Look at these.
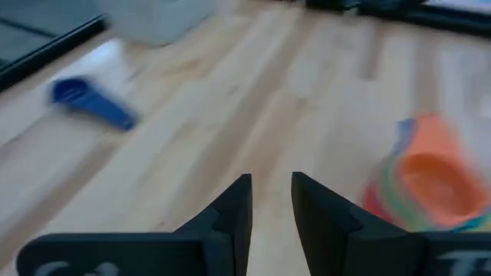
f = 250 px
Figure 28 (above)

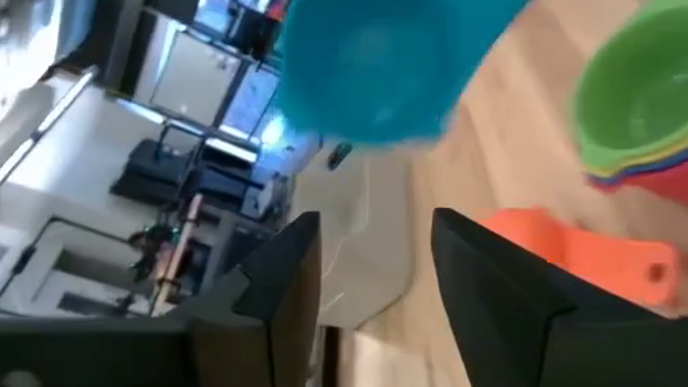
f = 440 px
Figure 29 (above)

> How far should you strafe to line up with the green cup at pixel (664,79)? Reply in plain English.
Measured left/right from the fingertips, the green cup at pixel (664,79) sits 148 mm right.
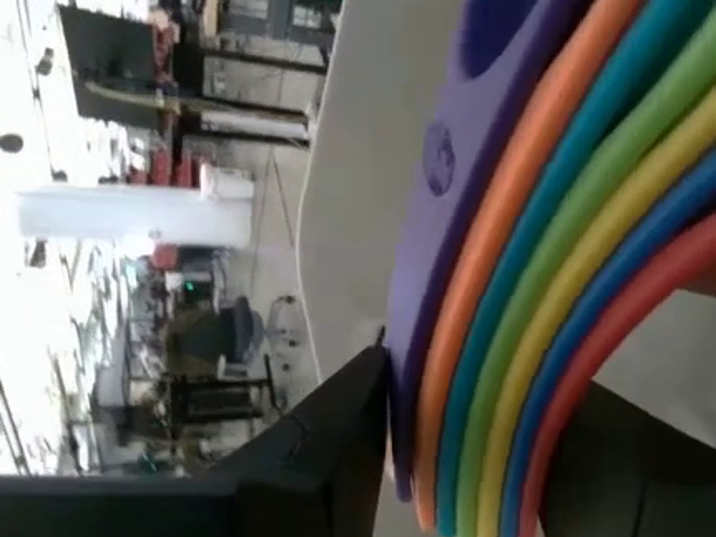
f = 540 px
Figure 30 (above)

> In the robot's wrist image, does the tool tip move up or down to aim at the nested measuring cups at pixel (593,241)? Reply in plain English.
In the wrist camera frame, the gripper points at the nested measuring cups at pixel (593,241) by going up.
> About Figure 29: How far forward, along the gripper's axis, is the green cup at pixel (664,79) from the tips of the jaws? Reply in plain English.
The axial distance from the jaws to the green cup at pixel (664,79) is 113 mm.
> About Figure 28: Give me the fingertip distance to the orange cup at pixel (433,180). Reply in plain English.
The orange cup at pixel (433,180) lies roughly 173 mm from the fingertips.
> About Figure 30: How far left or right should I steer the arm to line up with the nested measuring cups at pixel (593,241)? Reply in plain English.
The left-right offset of the nested measuring cups at pixel (593,241) with respect to the end effector is 12 mm right.
